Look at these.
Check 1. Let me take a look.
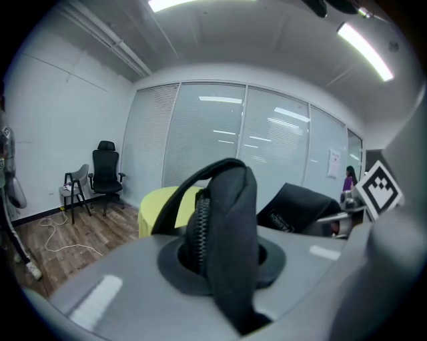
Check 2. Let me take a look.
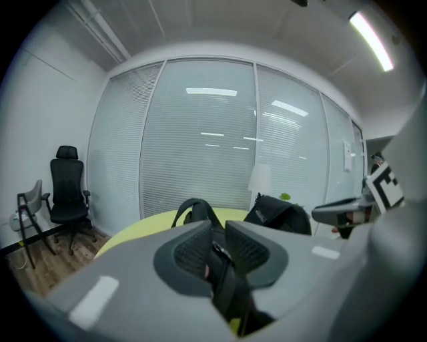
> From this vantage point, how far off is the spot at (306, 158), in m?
0.90 m
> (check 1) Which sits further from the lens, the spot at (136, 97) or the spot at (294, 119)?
the spot at (136, 97)
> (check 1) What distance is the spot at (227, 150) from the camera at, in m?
1.40 m
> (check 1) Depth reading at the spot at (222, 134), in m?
1.39 m
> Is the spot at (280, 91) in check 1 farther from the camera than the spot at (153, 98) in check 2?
yes
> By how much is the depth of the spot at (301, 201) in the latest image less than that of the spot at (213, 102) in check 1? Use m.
0.48 m
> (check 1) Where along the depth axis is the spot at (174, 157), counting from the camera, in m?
1.49 m
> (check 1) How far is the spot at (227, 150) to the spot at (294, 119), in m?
1.22 m
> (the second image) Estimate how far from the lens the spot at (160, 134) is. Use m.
0.86 m
